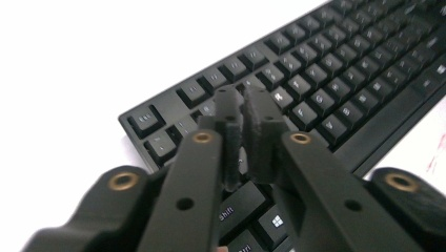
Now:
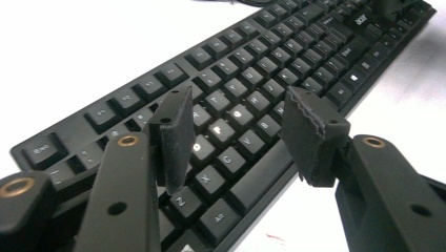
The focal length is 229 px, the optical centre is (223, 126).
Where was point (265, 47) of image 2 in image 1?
[344, 35]
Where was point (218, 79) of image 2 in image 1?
[298, 64]
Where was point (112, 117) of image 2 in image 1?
[202, 93]
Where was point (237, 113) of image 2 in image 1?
[318, 98]
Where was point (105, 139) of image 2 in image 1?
[198, 113]
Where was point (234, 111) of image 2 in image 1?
[315, 96]
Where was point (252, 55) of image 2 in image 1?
[331, 41]
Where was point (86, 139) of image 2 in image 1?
[181, 112]
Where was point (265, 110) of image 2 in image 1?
[346, 97]
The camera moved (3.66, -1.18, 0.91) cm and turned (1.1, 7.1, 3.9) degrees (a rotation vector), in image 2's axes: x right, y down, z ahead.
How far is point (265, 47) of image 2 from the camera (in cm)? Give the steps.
Match in image 1: (344, 35)
Lens distortion: small
Corrected for the turn = (344, 35) rotated by (-1.1, -7.1, -3.9) degrees = (303, 38)
Parallax in x = 303 − 265 = 38 px
Pixels from centre = 303 − 223 = 80 px
Depth = (focal length × move right − pixels from centre × move ahead) / parallax = (229 × 3.66 − 80 × 0.91) / 38 = (838.14 − 72.8) / 38 = 765.34 / 38 = 20.1 cm
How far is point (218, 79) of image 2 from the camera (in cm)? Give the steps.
Match in image 1: (298, 64)
Lens distortion: small
Corrected for the turn = (298, 64) rotated by (-1.1, -7.1, -3.9) degrees = (263, 67)
Parallax in x = 263 − 218 = 45 px
Pixels from centre = 263 − 223 = 40 px
Depth = (focal length × move right − pixels from centre × move ahead) / parallax = (229 × 3.66 − 40 × 0.91) / 45 = (838.14 − 36.4) / 45 = 801.74 / 45 = 17.8 cm
